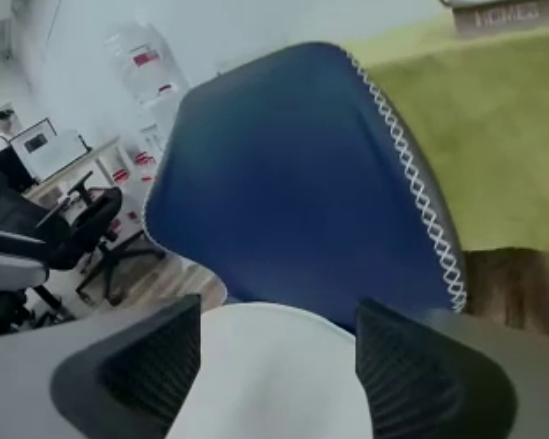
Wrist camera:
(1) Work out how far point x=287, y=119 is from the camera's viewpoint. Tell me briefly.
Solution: It's 0.25 metres away.
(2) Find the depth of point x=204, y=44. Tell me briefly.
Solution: Its depth is about 1.23 metres.
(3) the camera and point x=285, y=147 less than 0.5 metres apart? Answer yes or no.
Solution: Yes
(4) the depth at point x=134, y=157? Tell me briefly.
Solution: The depth is 2.75 metres.
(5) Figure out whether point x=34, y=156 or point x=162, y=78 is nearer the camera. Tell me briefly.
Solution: Point x=162, y=78, it seems.
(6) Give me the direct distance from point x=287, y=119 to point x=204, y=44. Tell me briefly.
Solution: roughly 1.35 metres
